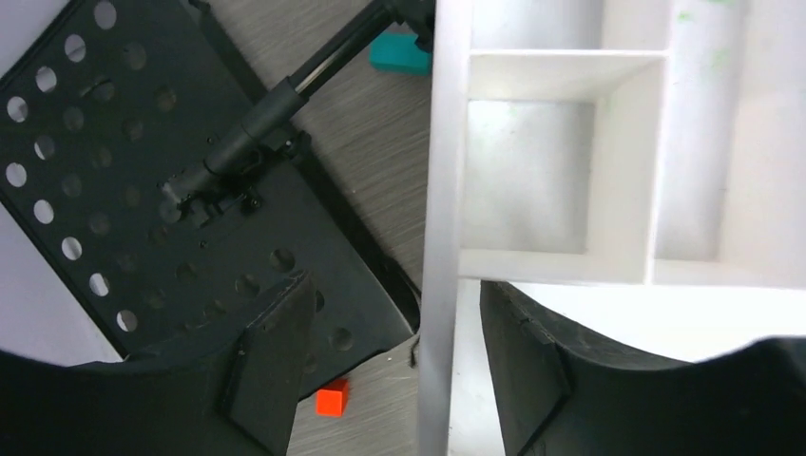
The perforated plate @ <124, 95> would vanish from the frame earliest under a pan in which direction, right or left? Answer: right
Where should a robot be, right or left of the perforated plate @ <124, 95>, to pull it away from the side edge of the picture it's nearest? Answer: right
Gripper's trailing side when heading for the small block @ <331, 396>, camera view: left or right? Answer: right
